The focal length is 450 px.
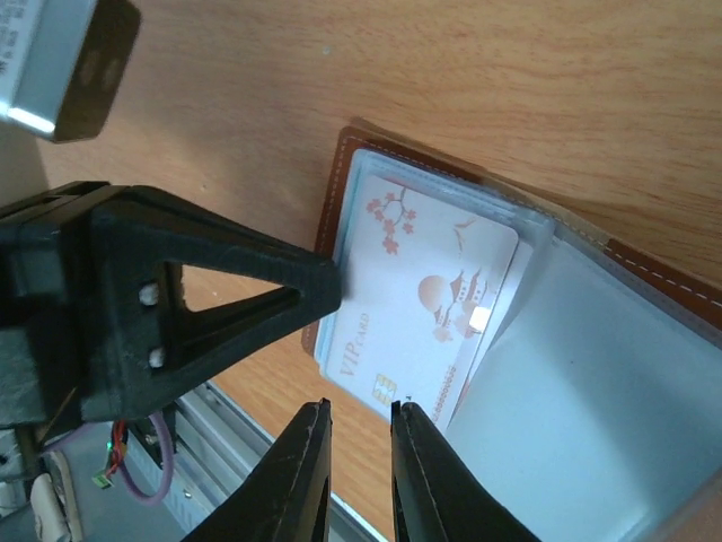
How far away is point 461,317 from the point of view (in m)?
0.14

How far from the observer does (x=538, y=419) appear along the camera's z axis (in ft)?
0.38

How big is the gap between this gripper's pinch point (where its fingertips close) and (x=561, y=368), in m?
0.05

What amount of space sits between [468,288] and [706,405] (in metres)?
0.06

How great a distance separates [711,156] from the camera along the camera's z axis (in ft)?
0.32

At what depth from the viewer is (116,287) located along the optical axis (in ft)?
0.41

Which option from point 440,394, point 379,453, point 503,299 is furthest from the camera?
point 379,453

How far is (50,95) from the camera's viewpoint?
113 millimetres

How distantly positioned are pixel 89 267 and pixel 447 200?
0.10 meters

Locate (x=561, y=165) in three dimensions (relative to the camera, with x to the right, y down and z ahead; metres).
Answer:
(0.055, -0.028, 0.120)

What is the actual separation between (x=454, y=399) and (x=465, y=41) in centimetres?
11.2

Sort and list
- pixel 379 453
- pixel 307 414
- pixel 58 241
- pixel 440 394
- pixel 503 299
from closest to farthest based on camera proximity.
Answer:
pixel 307 414 < pixel 58 241 < pixel 503 299 < pixel 440 394 < pixel 379 453

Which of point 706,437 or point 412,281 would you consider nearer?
point 706,437

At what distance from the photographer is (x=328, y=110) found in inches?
6.76

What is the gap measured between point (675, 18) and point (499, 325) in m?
0.09

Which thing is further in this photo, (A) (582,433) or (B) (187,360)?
(B) (187,360)

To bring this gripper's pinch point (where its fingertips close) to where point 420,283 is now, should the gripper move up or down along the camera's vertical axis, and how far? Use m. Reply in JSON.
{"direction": "up", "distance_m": 0.029}

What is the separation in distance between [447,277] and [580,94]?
61 mm

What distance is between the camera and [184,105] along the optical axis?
24.0cm

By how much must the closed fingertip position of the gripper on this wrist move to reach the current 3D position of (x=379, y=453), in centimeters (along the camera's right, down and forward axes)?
(0.9, 4.8, 9.9)

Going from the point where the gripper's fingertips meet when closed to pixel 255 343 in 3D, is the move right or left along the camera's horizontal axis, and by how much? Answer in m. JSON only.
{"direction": "left", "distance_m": 0.036}

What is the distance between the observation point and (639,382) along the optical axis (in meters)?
0.10

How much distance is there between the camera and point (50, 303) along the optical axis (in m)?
0.11

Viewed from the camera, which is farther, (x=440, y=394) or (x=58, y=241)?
(x=440, y=394)

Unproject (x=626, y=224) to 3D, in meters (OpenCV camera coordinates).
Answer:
(0.069, -0.011, 0.112)

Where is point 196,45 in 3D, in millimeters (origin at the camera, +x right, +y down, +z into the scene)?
(-81, -112, 221)

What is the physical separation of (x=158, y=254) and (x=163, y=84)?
169 mm
